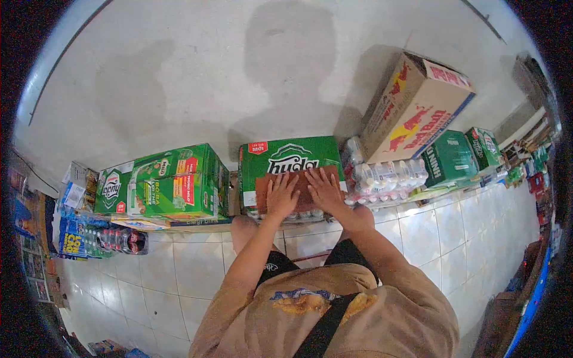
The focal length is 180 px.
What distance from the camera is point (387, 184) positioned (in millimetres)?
606

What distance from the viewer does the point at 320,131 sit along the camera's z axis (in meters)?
0.635

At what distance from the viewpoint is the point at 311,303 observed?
0.255m

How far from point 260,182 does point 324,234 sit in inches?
26.18

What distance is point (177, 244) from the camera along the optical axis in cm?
104.9

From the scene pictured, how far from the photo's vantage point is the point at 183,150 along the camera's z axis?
0.588 m

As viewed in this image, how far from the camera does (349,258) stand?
493mm

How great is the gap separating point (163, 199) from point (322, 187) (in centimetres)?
55.6

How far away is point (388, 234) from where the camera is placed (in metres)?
1.087

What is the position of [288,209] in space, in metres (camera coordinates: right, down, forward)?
(-0.004, 0.084, 0.545)

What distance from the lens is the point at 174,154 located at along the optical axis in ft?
1.919

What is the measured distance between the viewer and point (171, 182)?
1.793 ft

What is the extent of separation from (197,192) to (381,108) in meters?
0.620

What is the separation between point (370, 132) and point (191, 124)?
59.1cm

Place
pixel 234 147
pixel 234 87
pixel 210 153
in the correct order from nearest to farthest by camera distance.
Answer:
pixel 234 87
pixel 210 153
pixel 234 147

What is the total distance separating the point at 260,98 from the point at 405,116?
15.35 inches

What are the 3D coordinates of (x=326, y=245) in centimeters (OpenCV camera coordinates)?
(23.2, 40.3, 109.1)

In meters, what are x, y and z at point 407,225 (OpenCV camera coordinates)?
(0.827, 0.305, 1.061)

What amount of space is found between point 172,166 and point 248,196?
0.313 meters

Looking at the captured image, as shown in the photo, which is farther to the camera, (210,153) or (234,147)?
(234,147)

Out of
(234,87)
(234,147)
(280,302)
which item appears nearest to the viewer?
(280,302)

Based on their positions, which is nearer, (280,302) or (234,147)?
(280,302)
